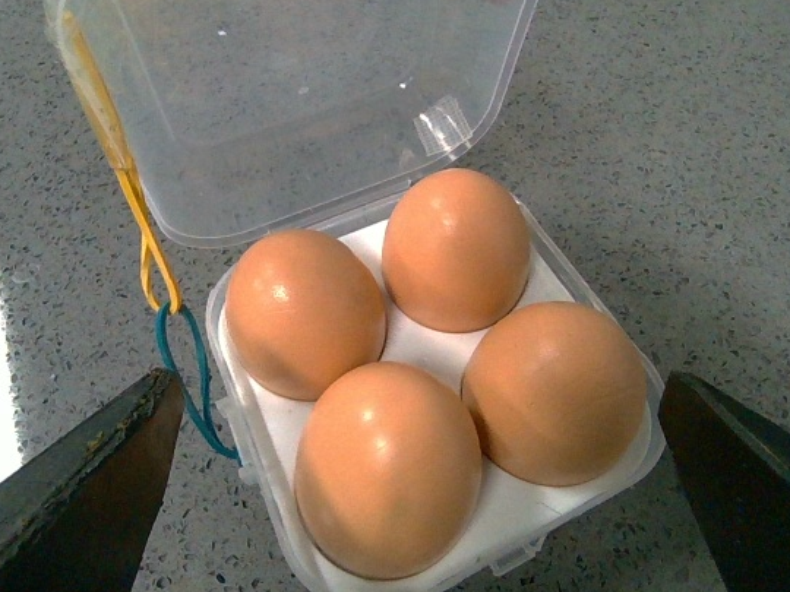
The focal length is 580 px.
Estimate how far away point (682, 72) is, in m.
0.265
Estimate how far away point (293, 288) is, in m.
0.133
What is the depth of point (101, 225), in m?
0.220
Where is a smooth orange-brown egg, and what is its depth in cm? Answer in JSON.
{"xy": [388, 455], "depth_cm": 11.2}
